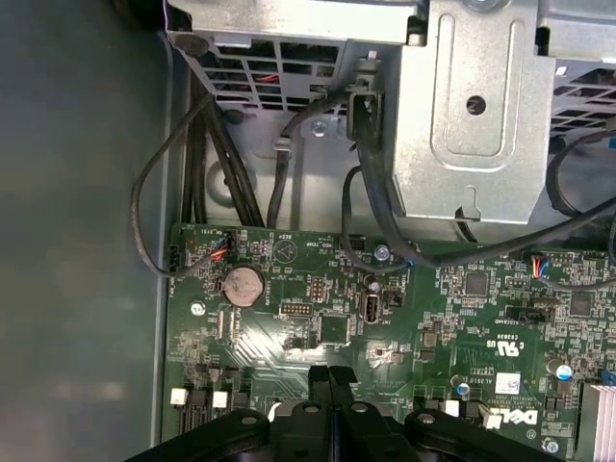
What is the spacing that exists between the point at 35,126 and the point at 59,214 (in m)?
0.025

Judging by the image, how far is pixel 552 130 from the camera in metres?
0.204

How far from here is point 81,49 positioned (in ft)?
0.383

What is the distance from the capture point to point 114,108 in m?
0.139

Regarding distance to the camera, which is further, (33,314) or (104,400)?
(104,400)

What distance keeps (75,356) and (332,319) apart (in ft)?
0.397

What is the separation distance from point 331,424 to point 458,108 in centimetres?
10.2

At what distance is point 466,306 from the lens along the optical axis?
206mm

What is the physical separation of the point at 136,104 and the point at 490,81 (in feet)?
0.438

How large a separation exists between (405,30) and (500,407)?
0.650 feet

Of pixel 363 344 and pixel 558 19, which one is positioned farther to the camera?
pixel 363 344

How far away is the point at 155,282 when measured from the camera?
19.3 centimetres

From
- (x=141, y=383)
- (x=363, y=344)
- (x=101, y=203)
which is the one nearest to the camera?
(x=101, y=203)

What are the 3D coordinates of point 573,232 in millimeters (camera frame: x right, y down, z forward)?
(152, -2, 215)

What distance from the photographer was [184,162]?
215mm

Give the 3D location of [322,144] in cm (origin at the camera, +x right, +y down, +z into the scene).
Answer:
(0.9, -5.2, 21.5)

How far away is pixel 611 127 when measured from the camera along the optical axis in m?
0.184

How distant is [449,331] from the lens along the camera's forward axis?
0.677ft

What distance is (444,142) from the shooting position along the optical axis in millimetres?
118

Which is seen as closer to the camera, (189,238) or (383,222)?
(383,222)

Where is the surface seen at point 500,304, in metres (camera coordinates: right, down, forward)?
(0.105, 0.037, 0.206)

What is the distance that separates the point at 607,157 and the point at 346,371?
0.649 ft

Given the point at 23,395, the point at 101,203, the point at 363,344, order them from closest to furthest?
the point at 23,395
the point at 101,203
the point at 363,344
